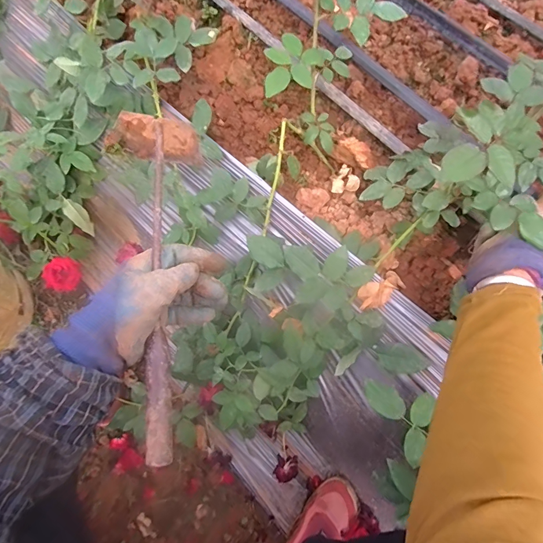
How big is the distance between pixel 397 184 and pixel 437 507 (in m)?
0.367

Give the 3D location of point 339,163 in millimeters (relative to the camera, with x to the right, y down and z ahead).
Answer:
(107, -170, 589)

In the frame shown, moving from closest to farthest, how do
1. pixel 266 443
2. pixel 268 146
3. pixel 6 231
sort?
1. pixel 268 146
2. pixel 266 443
3. pixel 6 231

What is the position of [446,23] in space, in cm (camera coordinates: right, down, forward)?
(28.6, -40.6, 61.0)

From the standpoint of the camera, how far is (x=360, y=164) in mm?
583

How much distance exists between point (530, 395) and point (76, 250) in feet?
2.586

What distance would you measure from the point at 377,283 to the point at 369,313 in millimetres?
44

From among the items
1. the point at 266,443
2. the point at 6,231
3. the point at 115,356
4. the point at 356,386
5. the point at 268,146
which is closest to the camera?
the point at 115,356

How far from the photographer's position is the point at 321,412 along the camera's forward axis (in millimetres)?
625

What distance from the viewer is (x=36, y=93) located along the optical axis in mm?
759

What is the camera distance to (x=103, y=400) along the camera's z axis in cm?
29.9

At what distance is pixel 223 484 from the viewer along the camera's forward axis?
27.25 inches

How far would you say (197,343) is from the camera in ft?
2.138

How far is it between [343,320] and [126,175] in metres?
0.412

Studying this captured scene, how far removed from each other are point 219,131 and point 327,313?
350 millimetres

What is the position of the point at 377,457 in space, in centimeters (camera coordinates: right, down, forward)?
(16.6, 29.0, 58.3)

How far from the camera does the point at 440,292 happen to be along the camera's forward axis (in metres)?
0.531

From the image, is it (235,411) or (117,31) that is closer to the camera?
(235,411)

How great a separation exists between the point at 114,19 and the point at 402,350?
0.739 meters

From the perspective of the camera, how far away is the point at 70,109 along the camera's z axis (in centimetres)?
66.6

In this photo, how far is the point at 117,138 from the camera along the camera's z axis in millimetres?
398

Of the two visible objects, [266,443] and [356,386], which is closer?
[356,386]

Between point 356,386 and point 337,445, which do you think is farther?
point 337,445
